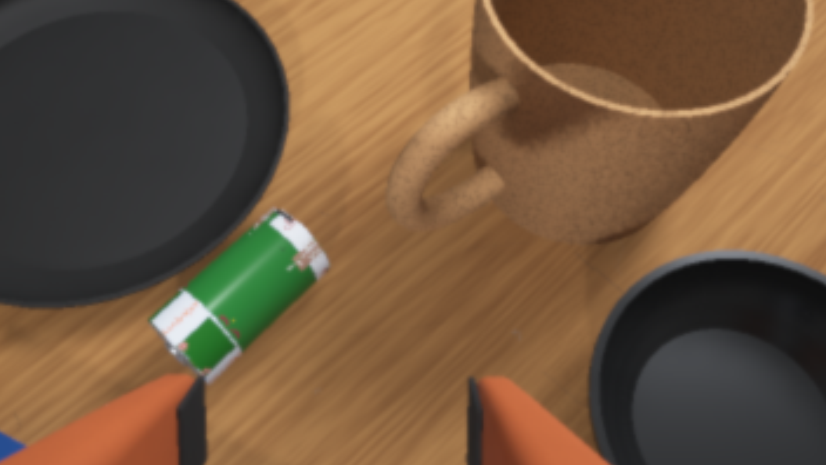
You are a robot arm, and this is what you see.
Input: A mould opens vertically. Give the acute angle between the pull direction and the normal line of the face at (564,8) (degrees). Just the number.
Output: 84
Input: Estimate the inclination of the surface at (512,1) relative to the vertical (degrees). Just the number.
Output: 4
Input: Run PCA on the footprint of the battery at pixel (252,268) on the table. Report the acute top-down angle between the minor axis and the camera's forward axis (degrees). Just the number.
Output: 48
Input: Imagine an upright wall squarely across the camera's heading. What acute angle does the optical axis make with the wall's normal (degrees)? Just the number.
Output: 63
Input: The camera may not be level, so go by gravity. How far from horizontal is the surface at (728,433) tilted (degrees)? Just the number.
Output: 0
